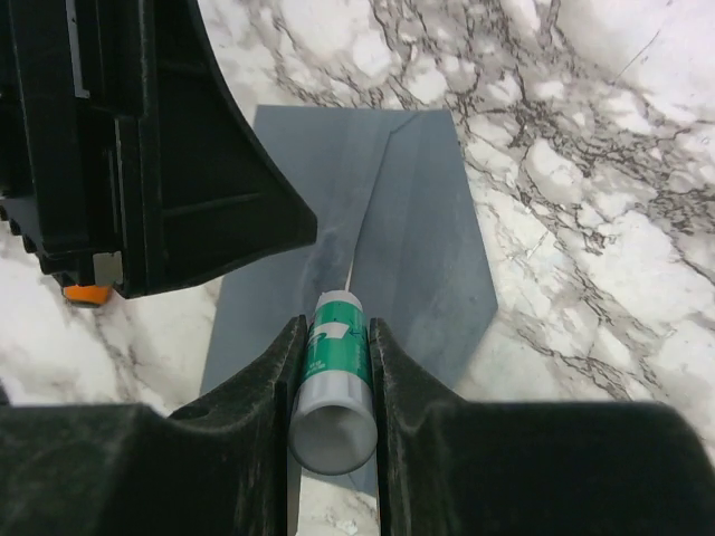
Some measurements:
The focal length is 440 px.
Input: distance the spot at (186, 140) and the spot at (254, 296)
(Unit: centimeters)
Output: Somewhere around 15.2 cm.
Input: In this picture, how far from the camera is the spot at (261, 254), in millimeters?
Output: Roughly 165 mm from the viewpoint.
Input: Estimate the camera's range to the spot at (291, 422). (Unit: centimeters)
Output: The camera is 9.7 cm from the spot at (291, 422).
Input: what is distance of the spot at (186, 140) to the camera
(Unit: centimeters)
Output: It's about 13.0 cm away.
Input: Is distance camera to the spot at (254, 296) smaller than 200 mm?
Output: no
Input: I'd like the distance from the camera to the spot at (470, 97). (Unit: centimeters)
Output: Roughly 25.4 cm from the viewpoint.
